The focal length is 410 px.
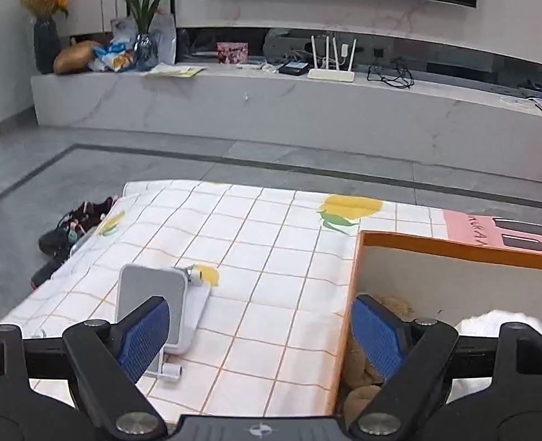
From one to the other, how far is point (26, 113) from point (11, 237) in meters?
1.310

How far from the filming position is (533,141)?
1.429 m

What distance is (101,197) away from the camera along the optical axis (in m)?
1.382

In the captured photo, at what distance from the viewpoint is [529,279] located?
296 mm

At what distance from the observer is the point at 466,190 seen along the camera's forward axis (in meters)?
1.442

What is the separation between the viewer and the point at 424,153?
1599 mm

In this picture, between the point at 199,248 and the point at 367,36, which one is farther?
the point at 367,36

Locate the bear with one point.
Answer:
(393, 306)

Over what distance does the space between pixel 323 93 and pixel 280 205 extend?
115.7 centimetres

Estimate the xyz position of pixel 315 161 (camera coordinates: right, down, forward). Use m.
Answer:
(0.179, -0.235, 1.622)

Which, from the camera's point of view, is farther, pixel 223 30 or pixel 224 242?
pixel 223 30

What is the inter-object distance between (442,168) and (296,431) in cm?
169.9

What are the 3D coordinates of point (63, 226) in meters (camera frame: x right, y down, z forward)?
(-0.558, 0.019, 1.016)

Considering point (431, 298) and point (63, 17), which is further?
point (63, 17)

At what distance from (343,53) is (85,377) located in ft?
5.896

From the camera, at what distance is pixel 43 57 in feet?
6.154

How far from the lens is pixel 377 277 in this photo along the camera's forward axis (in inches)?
13.02

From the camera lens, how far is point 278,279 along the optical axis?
1.392 ft
